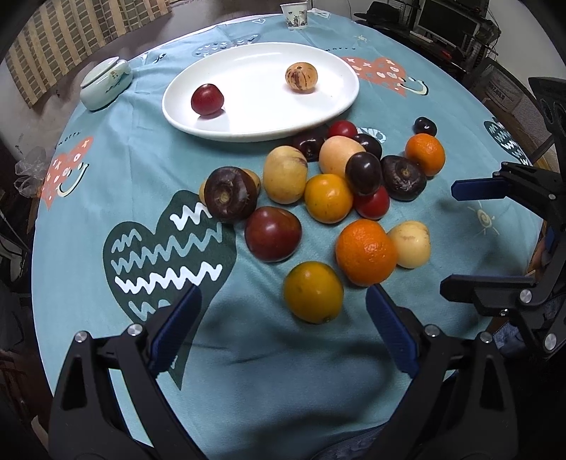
Q1. In the frame, which way do you look from the white oval plate at [328, 116] to find the yellow-green citrus: down or up?
A1. Down

Q2. What 3D move in camera directions (left/right, up/down, forward/back) takes the red plum at [207, 99] to the position of the white oval plate at [328, 116]? In cm, please.
A2. Right 12.6 centimetres, then down 3.7 centimetres, then back 1.7 centimetres

Q3. Which horizontal direction in the frame leads the striped tan fruit at [301, 77] to the red plum?
A3. Left

Q4. Across the image, toward the red plum, which way does the yellow-green citrus need to go? Left or right?
A4. Left

